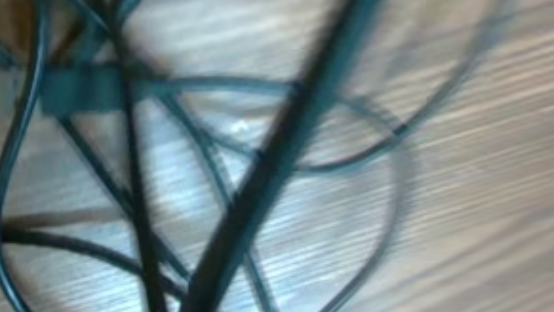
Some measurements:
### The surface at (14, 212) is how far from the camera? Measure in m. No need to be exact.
The depth is 0.20 m.

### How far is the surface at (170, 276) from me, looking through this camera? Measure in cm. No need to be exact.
It's 23 cm away.

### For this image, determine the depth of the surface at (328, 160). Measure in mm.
233 mm or so.

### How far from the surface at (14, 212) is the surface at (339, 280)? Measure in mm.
roughly 133 mm

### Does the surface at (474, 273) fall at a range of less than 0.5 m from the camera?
yes

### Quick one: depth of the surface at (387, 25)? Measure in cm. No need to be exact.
22 cm, roughly.

